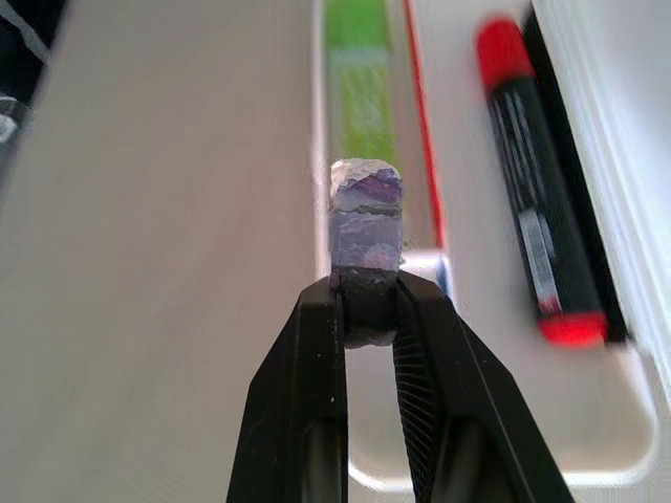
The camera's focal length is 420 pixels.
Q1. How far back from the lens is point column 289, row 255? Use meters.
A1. Looks like 0.140 meters.

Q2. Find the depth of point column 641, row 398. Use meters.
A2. About 0.115 meters from the camera.

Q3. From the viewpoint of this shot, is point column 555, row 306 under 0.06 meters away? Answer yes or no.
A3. No

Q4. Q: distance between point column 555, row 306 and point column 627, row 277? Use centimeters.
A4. Just about 2.7 centimeters.

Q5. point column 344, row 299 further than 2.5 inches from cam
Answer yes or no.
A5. Yes

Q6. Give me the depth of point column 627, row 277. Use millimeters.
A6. Depth: 125 millimeters.

